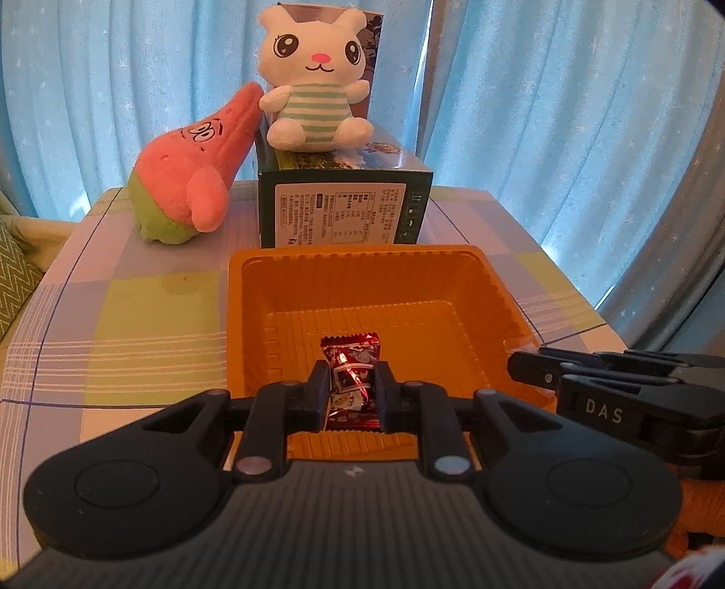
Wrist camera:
**how far away is the white bunny plush at (313, 77) from the camera in this shot
A: 12 in
B: 26 in**
A

**Range to point (621, 259)?
A: 30 in
B: 21 in**
A

**Now find how far point (632, 160) is from the pink starfish plush at (195, 171).
A: 38 in
B: 64 in
C: 184 in
D: 109 in**
A

**The checked tablecloth at (113, 326) is how far from the camera?
A: 4 in
B: 21 in
C: 12 in
D: 7 in**
C

**How far does the orange tray at (498, 295) lie from the point of view of this shot?
A: 13 in
B: 8 in
C: 20 in**
A

**Which sits closer to the camera, the pink starfish plush at (195, 171) or the red foil candy at (350, 368), in this frame?
A: the red foil candy
B: the pink starfish plush**
A

**Range to point (632, 160)?
A: 24 in
B: 14 in**
A

**Tell me how much more distant point (575, 279) is than point (211, 227).
A: 42 in
B: 20 in**
B

